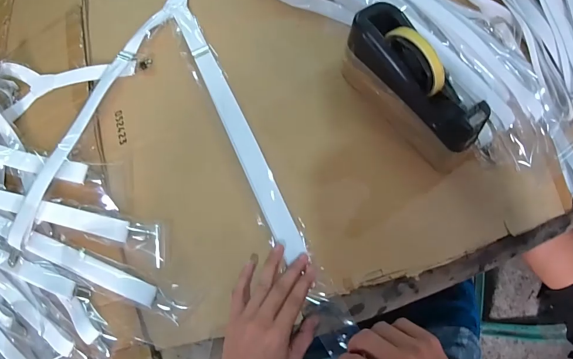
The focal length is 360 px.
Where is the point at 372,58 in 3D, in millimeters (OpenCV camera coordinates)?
(99, -140, 393)

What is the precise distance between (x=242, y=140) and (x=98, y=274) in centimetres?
24.6

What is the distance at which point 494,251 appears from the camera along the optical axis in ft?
1.311

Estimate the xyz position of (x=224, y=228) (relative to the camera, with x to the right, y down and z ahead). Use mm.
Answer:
(-73, 57, 419)

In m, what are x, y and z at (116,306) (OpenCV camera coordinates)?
(-0.208, 0.150, 0.387)

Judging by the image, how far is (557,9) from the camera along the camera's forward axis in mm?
434

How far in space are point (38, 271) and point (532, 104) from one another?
72.4 centimetres

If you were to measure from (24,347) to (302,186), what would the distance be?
43.4 centimetres

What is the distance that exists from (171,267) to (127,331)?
0.100m

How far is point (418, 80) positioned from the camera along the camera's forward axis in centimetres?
37.7

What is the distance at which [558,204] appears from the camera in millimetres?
404

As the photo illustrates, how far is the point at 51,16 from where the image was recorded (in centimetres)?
52.1

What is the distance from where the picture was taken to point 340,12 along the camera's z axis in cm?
47.5

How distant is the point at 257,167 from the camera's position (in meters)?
0.430

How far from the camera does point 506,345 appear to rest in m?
1.017

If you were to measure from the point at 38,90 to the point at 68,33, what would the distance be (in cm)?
11.3

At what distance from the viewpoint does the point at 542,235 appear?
16.06 inches

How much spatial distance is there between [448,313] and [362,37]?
396mm
